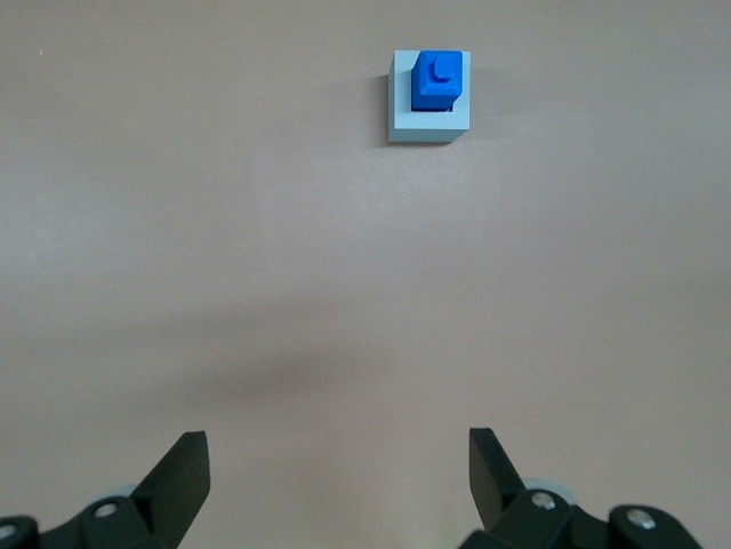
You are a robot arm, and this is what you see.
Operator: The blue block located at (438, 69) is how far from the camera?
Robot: About 0.464 m
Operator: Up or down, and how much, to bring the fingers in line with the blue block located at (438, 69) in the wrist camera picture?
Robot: 0.230 m up
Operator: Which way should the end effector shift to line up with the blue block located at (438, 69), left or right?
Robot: Right
